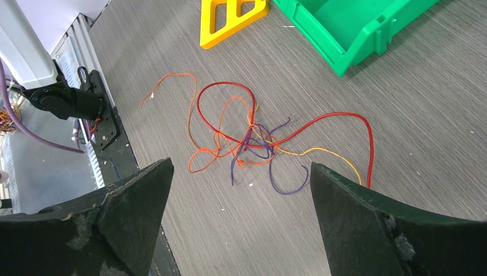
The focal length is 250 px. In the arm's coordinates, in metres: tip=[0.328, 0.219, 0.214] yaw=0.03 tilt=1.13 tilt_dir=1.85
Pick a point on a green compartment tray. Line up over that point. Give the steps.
Green compartment tray: pixel (349, 28)
Where the gripper would land: (312, 177)
Gap right in the image ≈ 0.060 m
Gap up in the image ≈ 0.191 m
Image right, in the arm's axes = (cos(yaw), sin(yaw)) = (cos(0.03), sin(0.03)) = (1.000, 0.030)
Image up, in the arm's axes = (-sin(yaw), cos(yaw)) = (-0.030, 1.000)
Move = gap right · image right + gap up · image up = 0.060 · (1.000, 0.030) + 0.191 · (-0.030, 1.000) = (0.054, 0.193) m
Target = tip + move = (0.328, 0.219) + (0.054, 0.193) = (0.382, 0.412) m
Distance to move = √(0.054² + 0.193²) = 0.200 m
Lined up before the move (within 0.02 m)? 0.200 ≥ 0.02, so no
